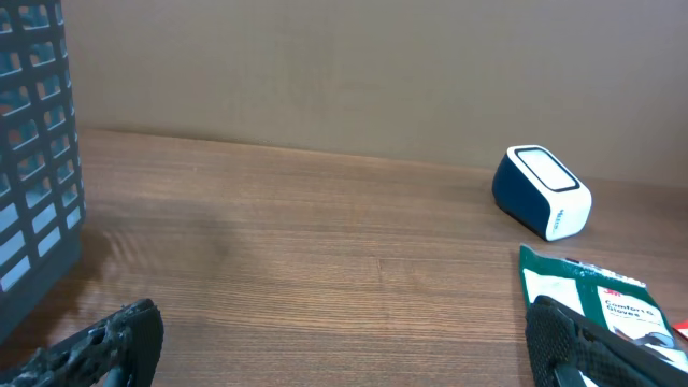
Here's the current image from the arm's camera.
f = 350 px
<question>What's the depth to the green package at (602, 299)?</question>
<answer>The depth of the green package at (602, 299) is 35.2 cm.</answer>
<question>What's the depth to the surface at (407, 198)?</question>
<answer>The depth of the surface at (407, 198) is 51.1 cm.</answer>
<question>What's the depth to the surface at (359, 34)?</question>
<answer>The depth of the surface at (359, 34) is 53.4 cm.</answer>
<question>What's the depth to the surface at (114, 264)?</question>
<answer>The depth of the surface at (114, 264) is 32.7 cm.</answer>
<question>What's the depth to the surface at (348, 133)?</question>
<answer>The depth of the surface at (348, 133) is 61.5 cm.</answer>
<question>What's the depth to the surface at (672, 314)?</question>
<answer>The depth of the surface at (672, 314) is 36.2 cm.</answer>
